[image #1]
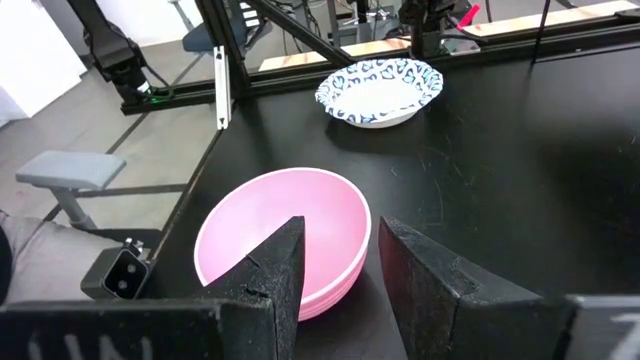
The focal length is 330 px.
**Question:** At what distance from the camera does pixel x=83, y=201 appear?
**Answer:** About 203.4 cm

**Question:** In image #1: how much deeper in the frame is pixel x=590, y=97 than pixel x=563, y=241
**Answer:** About 14.8 cm

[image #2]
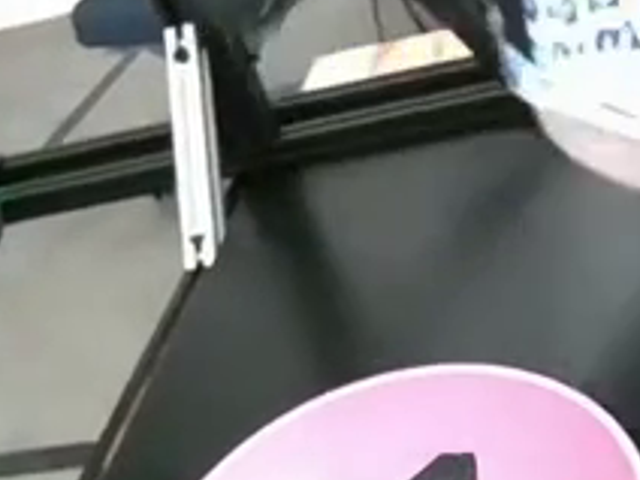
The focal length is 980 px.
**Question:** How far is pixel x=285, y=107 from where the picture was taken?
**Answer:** About 72.9 cm

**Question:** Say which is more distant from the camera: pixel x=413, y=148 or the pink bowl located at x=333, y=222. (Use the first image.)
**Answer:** Pixel x=413, y=148

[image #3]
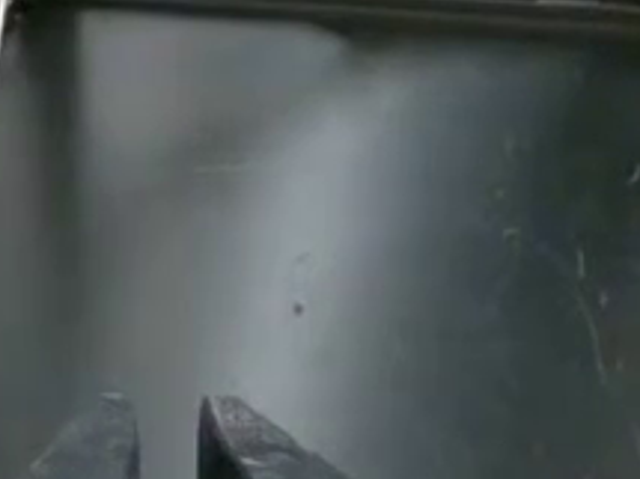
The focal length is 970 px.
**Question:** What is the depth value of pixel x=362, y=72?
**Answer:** About 56.8 cm

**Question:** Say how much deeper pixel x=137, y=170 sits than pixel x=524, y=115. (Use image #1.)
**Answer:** About 173.9 cm

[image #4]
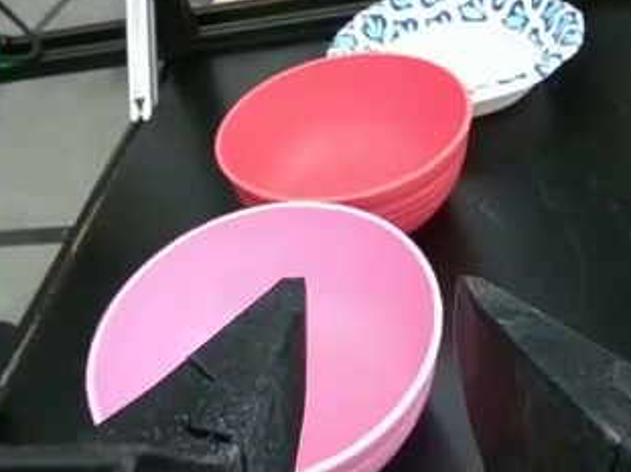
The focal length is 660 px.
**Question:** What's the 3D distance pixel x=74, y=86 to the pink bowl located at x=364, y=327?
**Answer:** About 265.3 cm

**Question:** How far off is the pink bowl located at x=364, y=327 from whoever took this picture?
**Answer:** About 32.5 cm

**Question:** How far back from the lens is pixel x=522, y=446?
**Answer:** About 8.2 cm

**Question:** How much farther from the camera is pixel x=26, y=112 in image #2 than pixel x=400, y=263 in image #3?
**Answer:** 320.1 cm

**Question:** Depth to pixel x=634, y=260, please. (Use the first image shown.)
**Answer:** About 26.6 cm

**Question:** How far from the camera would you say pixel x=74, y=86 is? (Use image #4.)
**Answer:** About 268.9 cm

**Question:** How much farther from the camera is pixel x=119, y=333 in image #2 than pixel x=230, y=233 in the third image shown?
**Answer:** 190.0 cm

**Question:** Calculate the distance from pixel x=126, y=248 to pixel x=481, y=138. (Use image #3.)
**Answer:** About 19.5 cm

